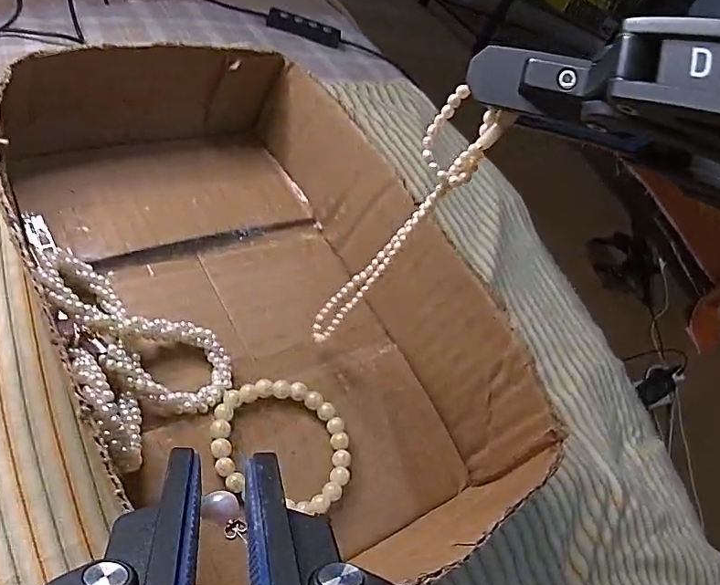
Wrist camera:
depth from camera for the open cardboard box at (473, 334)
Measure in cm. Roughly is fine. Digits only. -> 26
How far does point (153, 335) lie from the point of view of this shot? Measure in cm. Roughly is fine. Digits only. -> 22
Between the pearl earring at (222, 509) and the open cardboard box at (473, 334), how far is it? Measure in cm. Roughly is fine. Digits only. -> 14
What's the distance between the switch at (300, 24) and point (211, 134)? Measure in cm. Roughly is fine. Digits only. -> 22
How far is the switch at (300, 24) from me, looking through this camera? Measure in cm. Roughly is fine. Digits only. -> 48
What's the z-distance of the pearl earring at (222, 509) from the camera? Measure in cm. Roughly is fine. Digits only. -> 19
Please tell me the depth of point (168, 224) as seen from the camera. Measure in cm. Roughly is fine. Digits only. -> 26
